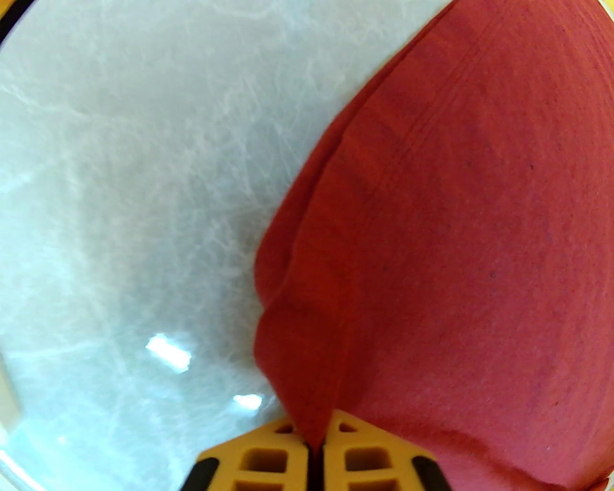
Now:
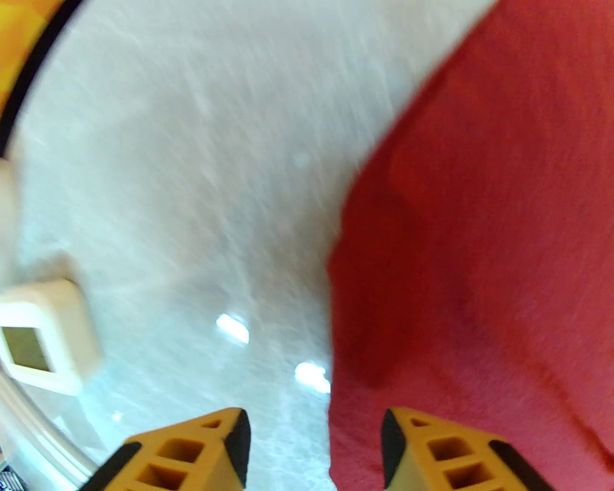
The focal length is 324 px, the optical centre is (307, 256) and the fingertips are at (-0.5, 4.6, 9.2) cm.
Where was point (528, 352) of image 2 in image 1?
[432, 424]
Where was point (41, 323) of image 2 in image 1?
out of view
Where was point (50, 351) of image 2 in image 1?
out of view
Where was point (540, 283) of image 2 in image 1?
[440, 358]
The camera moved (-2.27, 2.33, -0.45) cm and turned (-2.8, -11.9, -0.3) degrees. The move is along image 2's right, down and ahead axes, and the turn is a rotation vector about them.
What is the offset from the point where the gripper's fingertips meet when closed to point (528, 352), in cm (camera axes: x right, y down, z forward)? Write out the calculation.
Match in image 1: (432, 424)
Lens distortion: too large to triangulate
Depth by eye ≈ 11.1 cm
Right of the camera ≈ 9.8 cm
Down from the camera ≈ 4.2 cm
From the fingertips = (right, down, depth) - fingertips = (9.8, 4.2, 11.1) - (-0.5, 4.6, 9.2) = (10.3, -0.4, 1.9) cm
Would the fingertips close on that exact spot? no
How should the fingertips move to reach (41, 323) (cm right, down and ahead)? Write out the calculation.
Match in image 1: out of view, so can't triangulate
Depth by eye ≈ 10.2 cm
Right of the camera ≈ -12.1 cm
Down from the camera ≈ 3.0 cm
From the fingertips = (right, down, depth) - fingertips = (-12.1, 3.0, 10.2) - (-0.5, 4.6, 9.2) = (-11.6, -1.6, 1.0) cm
Would the fingertips close on that exact spot? no
